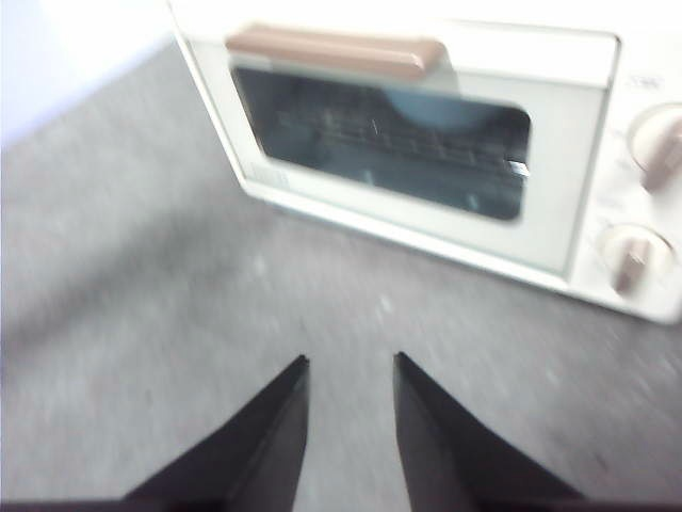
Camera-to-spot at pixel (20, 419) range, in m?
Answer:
0.359 meters from the camera.
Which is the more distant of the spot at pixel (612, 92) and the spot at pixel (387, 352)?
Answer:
The spot at pixel (387, 352), by depth.
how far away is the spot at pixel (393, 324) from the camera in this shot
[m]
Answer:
Around 0.361 meters.
